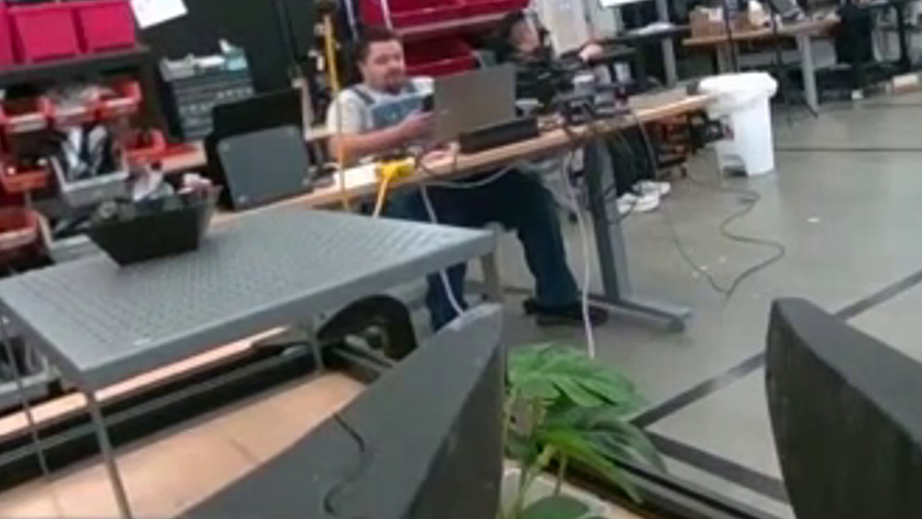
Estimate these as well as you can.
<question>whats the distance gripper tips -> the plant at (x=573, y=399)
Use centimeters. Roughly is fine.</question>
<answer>26 centimeters</answer>
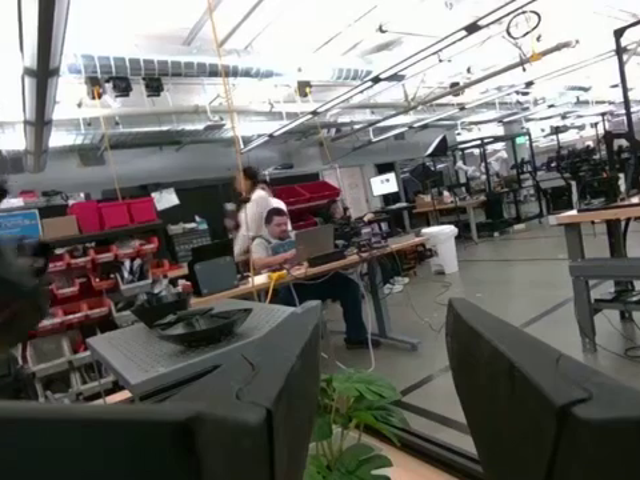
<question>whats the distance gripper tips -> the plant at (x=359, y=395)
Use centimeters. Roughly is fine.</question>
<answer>27 centimeters</answer>
